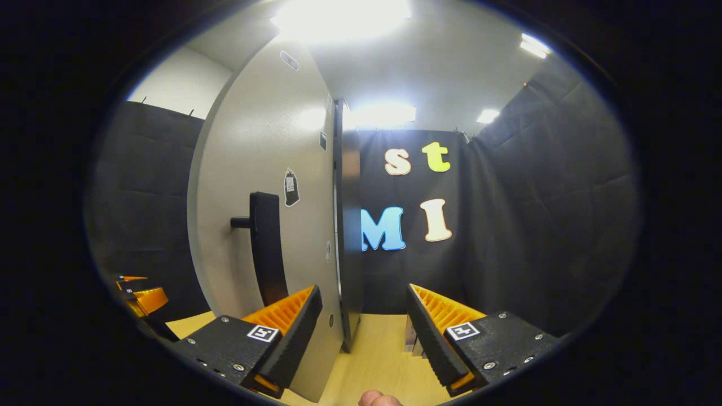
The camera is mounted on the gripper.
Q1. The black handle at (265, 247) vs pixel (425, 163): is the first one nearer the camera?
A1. yep

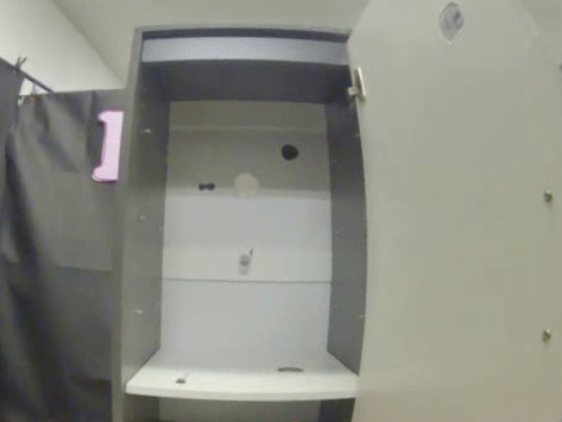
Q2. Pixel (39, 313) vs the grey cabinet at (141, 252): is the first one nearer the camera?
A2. nope

